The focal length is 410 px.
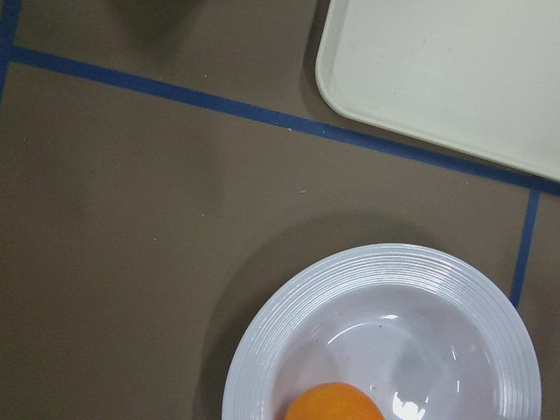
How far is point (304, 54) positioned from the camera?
0.956 feet

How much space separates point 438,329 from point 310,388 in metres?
0.106

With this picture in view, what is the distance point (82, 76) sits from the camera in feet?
0.875

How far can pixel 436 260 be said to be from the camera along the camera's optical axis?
0.279 meters

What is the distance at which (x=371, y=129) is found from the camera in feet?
0.994

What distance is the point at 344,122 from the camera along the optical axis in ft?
0.982

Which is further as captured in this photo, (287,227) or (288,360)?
(287,227)

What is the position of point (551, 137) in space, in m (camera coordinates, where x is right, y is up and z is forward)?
(0.219, 0.060, 0.327)

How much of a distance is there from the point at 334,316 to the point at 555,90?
25.5cm

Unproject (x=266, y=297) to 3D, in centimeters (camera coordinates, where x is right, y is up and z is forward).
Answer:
(-1.0, -6.1, 29.3)

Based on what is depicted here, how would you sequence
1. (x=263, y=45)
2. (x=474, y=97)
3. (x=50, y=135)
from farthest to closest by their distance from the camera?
1. (x=474, y=97)
2. (x=263, y=45)
3. (x=50, y=135)

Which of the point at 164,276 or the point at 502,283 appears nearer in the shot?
the point at 164,276

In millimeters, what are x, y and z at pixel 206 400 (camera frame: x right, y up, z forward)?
(-52, -134, 287)

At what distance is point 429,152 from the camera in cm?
31.2

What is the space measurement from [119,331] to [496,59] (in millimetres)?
345

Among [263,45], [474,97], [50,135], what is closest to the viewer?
[50,135]

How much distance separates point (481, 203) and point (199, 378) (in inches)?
9.95

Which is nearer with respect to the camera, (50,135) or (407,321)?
(50,135)

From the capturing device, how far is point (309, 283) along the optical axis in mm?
266

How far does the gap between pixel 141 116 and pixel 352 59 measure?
0.154m

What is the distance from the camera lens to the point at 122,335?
0.909 feet

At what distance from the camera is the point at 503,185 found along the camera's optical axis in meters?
0.325

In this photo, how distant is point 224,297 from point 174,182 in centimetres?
8.8
